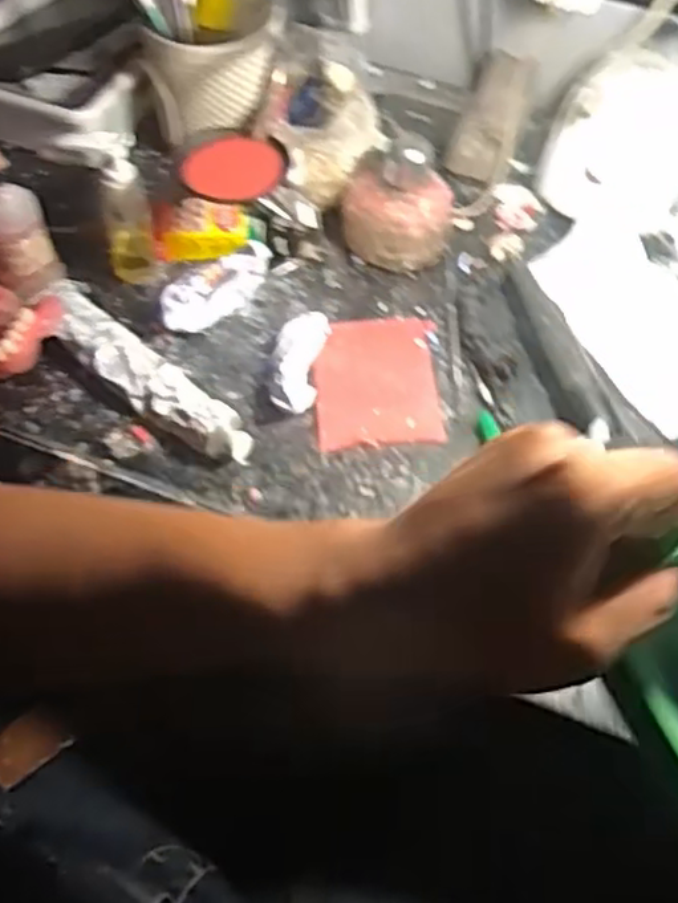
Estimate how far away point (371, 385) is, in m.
0.566
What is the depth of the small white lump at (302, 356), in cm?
55.9
